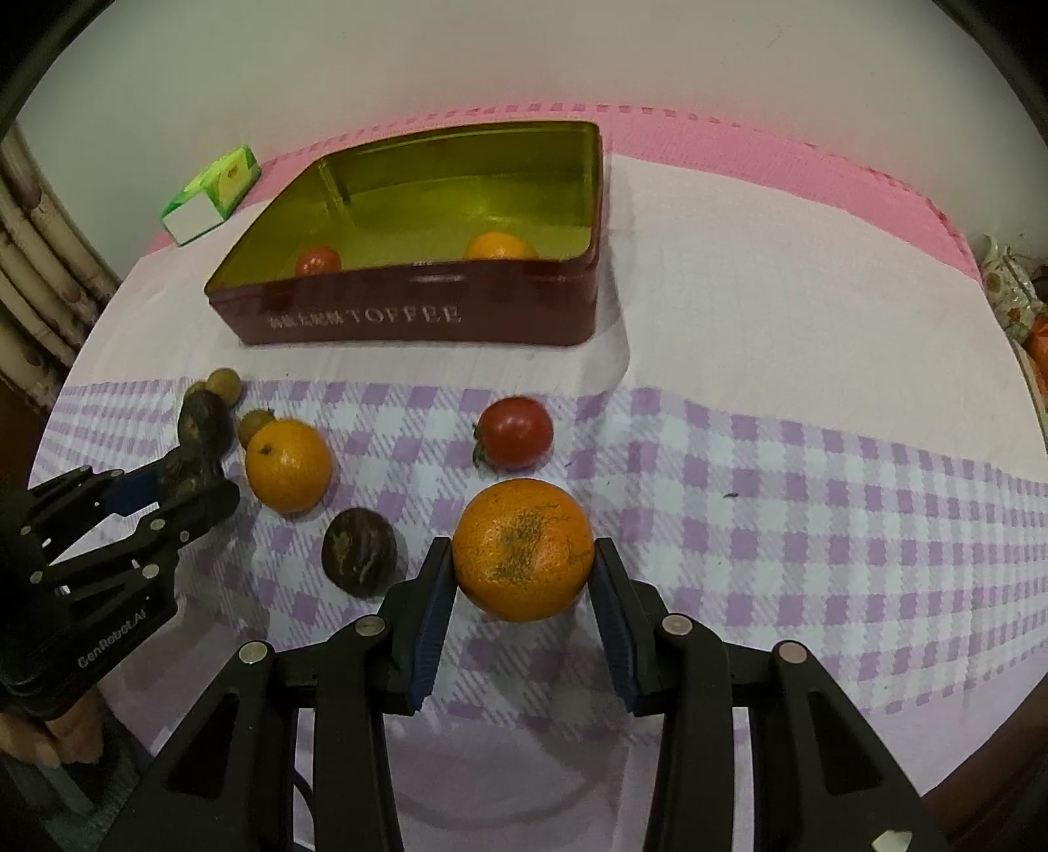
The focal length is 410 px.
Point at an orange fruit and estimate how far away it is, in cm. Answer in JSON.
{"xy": [522, 542], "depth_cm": 10.2}
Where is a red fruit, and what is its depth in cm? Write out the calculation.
Pixel: (515, 427)
Edges: (474, 433), (553, 433)
Span in the image = 553 - 474 = 79 px
Real span ~ 2.9 cm
Distance = focal length * real span / span in the image = 410 * 2.9 / 79 = 15.1 cm
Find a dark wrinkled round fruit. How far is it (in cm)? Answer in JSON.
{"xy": [358, 554], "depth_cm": 13.2}
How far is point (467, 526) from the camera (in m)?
0.109
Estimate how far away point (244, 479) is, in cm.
17.7
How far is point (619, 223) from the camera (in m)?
0.227
